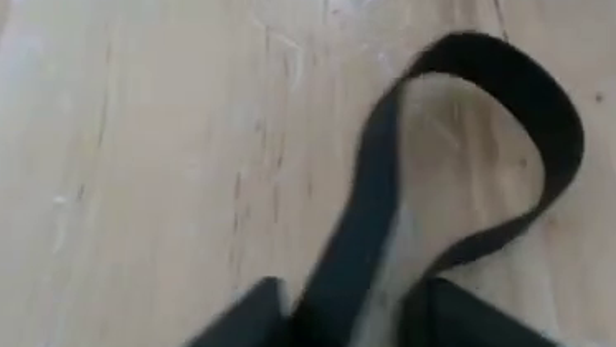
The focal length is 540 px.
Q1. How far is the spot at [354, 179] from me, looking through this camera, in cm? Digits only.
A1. 11.4

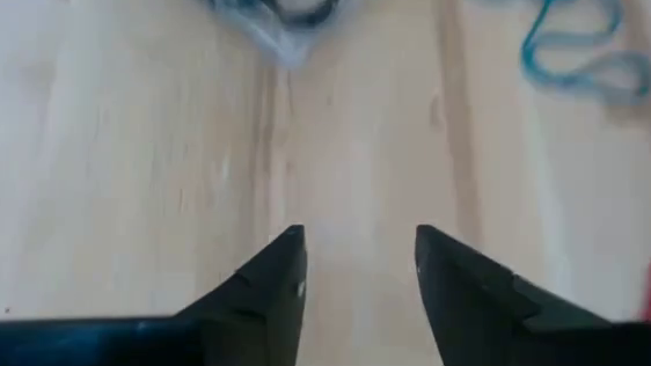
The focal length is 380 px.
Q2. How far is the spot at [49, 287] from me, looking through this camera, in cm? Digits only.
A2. 18.3

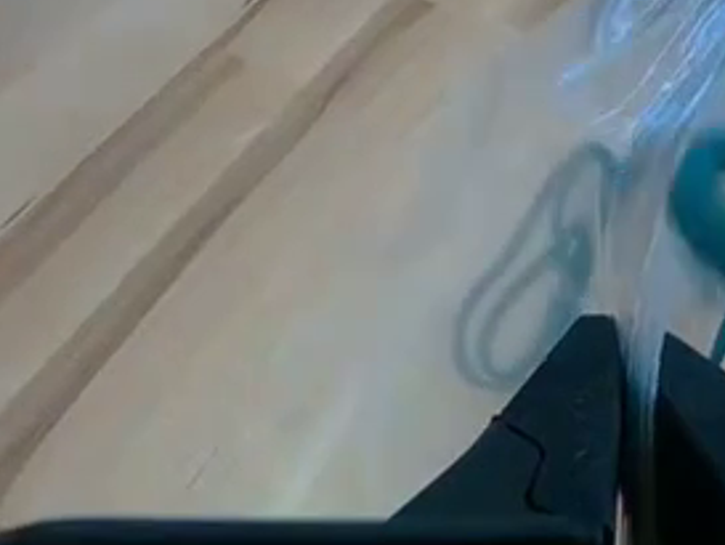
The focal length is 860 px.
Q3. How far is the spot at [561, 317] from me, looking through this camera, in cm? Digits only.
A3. 27.5

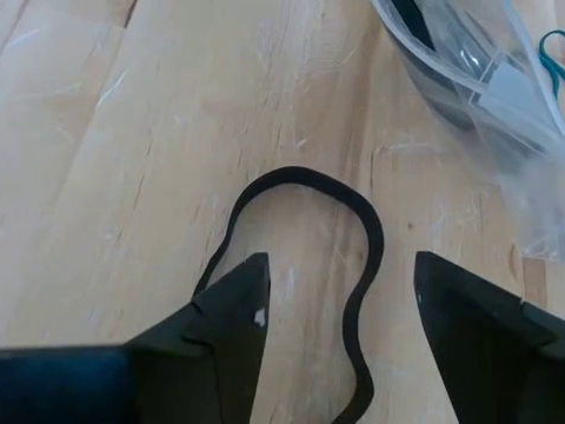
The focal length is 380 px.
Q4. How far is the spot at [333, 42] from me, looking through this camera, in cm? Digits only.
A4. 21.2

